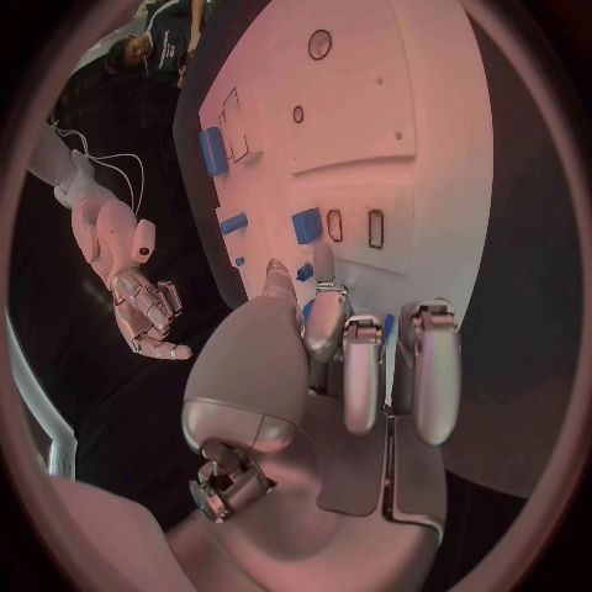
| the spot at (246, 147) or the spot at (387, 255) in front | the spot at (387, 255) |
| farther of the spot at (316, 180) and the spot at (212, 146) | the spot at (212, 146) |
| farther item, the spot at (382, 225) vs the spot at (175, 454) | the spot at (175, 454) |
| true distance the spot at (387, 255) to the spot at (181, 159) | 618mm |
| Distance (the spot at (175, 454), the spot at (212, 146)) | 759mm |
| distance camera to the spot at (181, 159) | 394mm |
